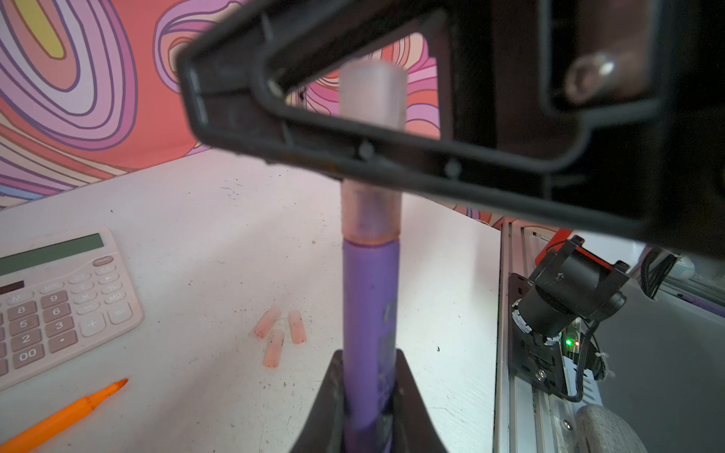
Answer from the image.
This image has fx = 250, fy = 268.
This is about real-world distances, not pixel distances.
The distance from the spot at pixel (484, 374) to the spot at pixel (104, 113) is 0.737 meters.
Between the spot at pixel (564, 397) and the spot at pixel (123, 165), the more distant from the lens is the spot at pixel (123, 165).
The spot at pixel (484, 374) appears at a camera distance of 0.329 meters.
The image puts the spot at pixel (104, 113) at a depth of 0.457 meters.
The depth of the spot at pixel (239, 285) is 0.353 meters.
